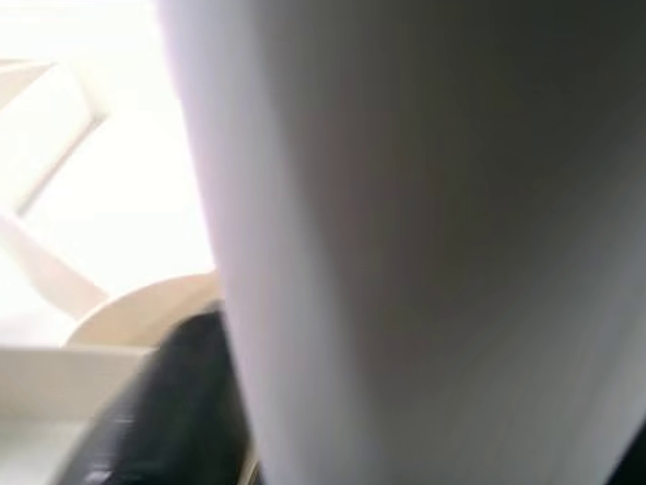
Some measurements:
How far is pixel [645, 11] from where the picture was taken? Approximately 3.9 centimetres
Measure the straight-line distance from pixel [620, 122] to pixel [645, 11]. Approximately 0.8 centimetres
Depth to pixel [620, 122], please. Approximately 4.3 centimetres
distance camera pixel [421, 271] Approximately 5.0 centimetres
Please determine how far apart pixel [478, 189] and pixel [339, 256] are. Approximately 1.4 centimetres
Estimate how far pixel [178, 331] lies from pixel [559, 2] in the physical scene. Approximately 5.7 centimetres
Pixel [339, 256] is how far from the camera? Approximately 5.2 centimetres
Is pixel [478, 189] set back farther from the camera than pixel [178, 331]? No
